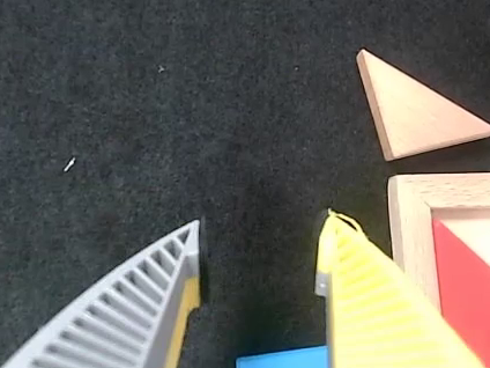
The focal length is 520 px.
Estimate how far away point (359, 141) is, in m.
0.162
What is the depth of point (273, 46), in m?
0.167
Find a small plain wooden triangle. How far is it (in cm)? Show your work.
Position in the image: (413, 110)
Endpoints: (388, 160), (430, 89)
Span in pixels = √((430 − 388)² + (160 − 89)²) = 82 px
Actual span ≈ 2.5 cm
Distance = focal length × actual span ÷ span in pixels = 520 × 2.5 ÷ 82 = 15.9 cm
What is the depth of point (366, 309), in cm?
10.2
